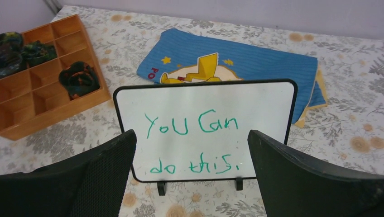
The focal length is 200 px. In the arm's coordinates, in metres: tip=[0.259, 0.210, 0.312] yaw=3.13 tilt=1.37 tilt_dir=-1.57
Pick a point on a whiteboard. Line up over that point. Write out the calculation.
Whiteboard: at (267, 112)
Where the gripper would land: (203, 187)
Offset right in the image ≈ 0.113 m
Offset up in the image ≈ 0.098 m
Image right, in the arm's axes = (cos(yaw), sin(yaw)) = (cos(3.13), sin(3.13)) = (-1.000, 0.012)
Image up, in the arm's axes = (-sin(yaw), cos(yaw)) = (-0.012, -1.000)
Move = offset right × image right + offset up × image up = 0.113 × (-1.000, 0.012) + 0.098 × (-0.012, -1.000) = (-0.114, -0.097) m
New position = tip + move = (0.259, 0.210) + (-0.114, -0.097) = (0.145, 0.113) m
Length of the move = √((-0.114)² + (-0.097)²) = 0.150 m
Already lined up (within 0.02 m)? 0.150 ≥ 0.02, so no
